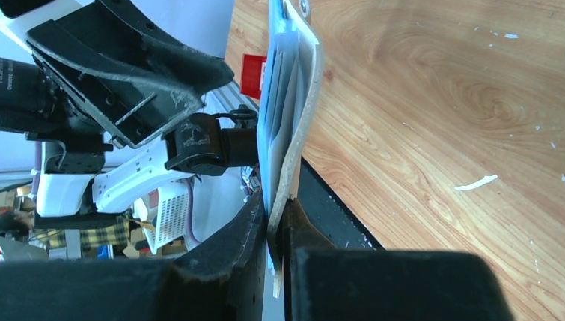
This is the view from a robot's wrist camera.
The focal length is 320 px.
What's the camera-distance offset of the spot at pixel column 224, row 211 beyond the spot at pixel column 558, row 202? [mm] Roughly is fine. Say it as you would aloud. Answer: five hundred seventeen millimetres
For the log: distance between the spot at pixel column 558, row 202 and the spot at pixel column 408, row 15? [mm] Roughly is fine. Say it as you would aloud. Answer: one hundred ninety-one millimetres
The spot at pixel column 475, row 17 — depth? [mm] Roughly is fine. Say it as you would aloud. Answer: two hundred thirty-six millimetres
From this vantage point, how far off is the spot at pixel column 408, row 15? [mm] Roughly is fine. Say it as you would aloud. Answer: two hundred eighty-six millimetres
